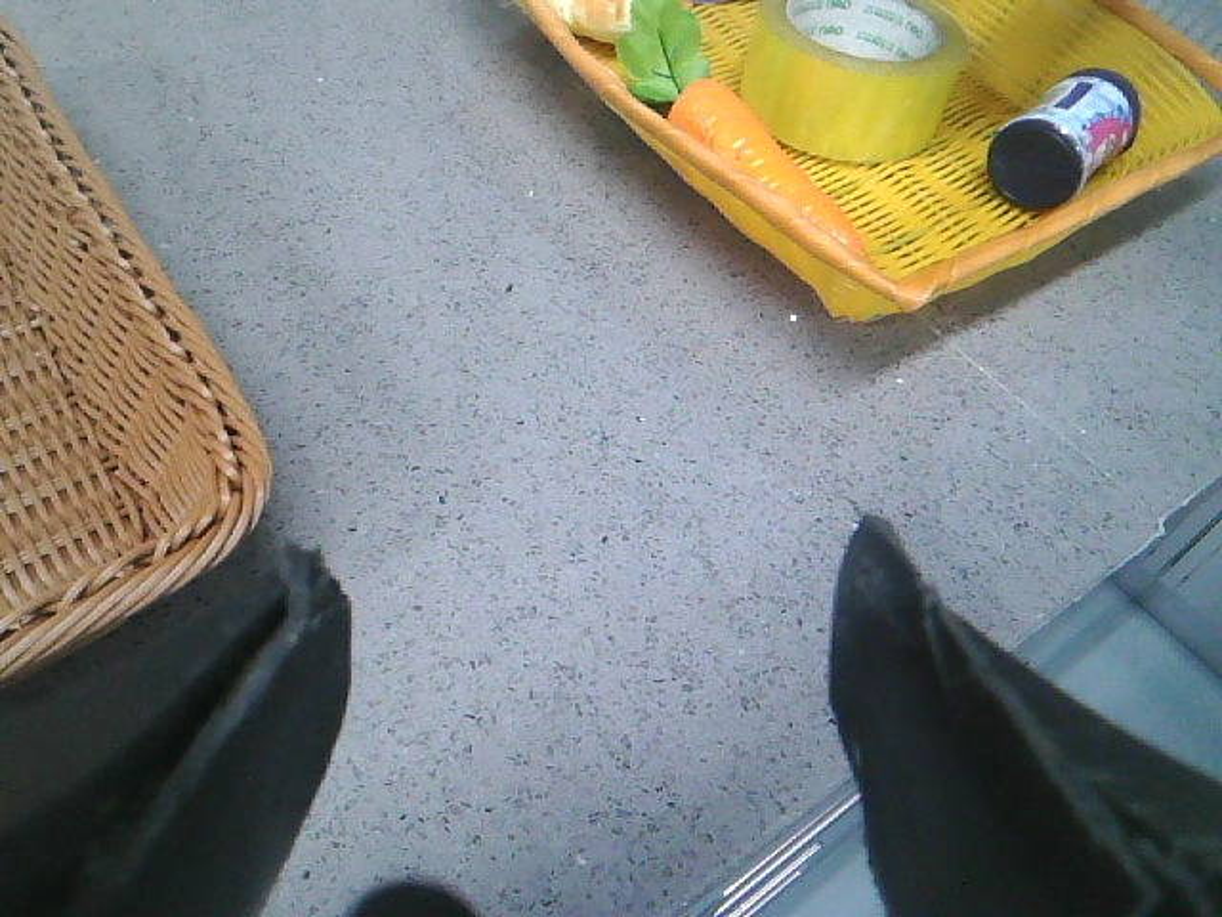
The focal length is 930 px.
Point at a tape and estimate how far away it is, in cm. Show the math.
Pixel: (850, 77)
Endpoints: (741, 81), (953, 81)
Apparent span = 953 - 741 = 212 px
True span: about 10.7 cm
Distance = focal length * true span / apparent span = 930 * 10.7 / 212 = 46.9 cm
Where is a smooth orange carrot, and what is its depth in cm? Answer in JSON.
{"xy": [711, 113], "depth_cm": 45.0}
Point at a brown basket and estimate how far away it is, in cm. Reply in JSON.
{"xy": [134, 449], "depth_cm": 31.8}
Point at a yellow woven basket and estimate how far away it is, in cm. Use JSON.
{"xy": [936, 224], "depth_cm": 46.6}
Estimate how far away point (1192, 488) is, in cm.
38.0
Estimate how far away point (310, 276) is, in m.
0.416
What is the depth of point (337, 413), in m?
0.368
